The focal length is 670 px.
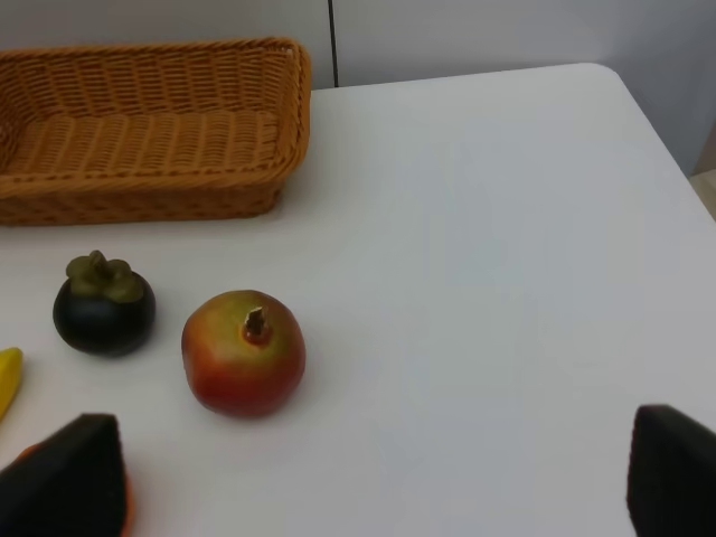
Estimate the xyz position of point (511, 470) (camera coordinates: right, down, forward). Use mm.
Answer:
(89, 113, 388)

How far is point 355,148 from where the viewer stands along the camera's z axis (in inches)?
23.52

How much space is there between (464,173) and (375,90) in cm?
15.1

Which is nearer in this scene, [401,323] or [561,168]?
[401,323]

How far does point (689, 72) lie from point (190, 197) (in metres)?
0.516

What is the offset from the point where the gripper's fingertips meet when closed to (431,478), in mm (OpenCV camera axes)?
(39, 87, 268)

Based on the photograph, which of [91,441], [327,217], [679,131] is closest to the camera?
[91,441]

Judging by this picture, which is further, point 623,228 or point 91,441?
point 623,228

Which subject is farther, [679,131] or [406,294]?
[679,131]

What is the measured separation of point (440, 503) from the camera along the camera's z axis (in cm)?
37.7

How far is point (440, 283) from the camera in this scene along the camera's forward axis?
1.591ft

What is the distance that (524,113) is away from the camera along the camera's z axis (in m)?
0.616

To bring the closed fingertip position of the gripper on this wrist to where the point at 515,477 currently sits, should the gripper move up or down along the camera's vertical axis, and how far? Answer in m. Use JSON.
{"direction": "down", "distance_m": 0.085}

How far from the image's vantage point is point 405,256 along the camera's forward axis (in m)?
0.505

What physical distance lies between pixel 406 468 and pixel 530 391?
0.307 feet

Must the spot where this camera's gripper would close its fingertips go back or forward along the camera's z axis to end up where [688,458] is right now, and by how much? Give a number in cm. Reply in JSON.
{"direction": "back", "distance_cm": 2.0}

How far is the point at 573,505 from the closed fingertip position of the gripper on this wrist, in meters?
0.294

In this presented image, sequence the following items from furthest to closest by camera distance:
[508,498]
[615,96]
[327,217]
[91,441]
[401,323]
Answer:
1. [615,96]
2. [327,217]
3. [401,323]
4. [508,498]
5. [91,441]

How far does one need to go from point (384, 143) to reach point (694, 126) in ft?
1.220

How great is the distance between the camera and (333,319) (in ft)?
1.538

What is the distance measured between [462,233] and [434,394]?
14.6 centimetres

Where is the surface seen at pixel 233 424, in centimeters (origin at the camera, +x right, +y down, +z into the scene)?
(-7.6, 9.4, 41.8)

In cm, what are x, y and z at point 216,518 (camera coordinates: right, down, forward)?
(-7.8, 13.7, 37.9)

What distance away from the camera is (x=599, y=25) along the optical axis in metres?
0.651

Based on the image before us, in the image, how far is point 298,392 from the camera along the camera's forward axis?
43.1 cm

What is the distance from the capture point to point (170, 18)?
647 mm

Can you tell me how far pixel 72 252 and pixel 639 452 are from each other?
49.4 centimetres
